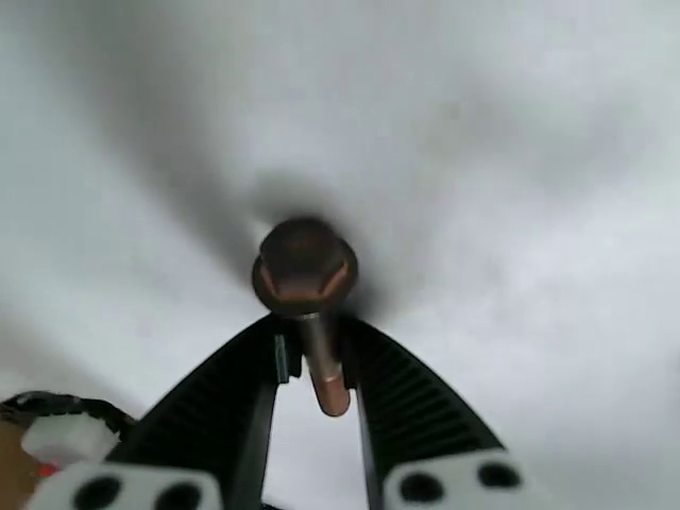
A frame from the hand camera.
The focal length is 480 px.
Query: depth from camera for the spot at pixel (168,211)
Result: That's 4.2 inches.
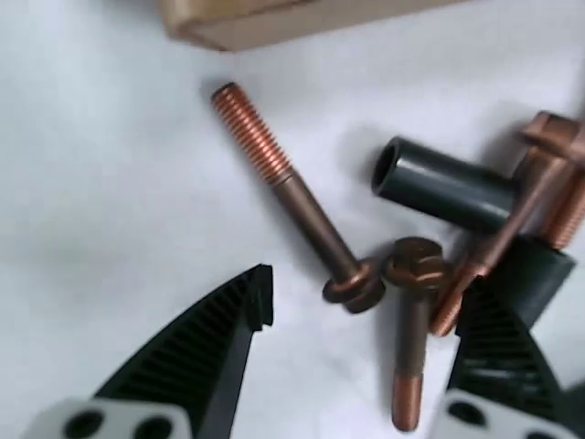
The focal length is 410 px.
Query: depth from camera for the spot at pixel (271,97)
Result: That's 4.7 inches.
